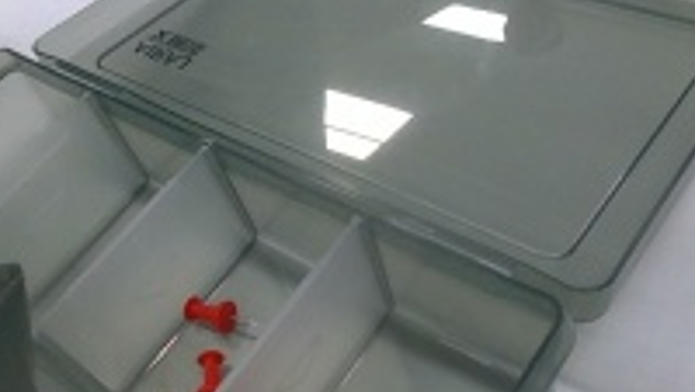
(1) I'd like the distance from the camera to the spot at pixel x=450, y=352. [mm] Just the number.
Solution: 186
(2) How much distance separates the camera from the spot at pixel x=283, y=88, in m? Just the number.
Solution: 0.253
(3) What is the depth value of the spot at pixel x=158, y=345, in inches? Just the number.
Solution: 7.9
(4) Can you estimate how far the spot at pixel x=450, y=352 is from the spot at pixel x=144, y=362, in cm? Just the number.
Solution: 8.1
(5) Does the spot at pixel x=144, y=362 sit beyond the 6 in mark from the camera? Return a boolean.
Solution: True
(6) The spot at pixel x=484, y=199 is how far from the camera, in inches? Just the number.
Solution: 8.2
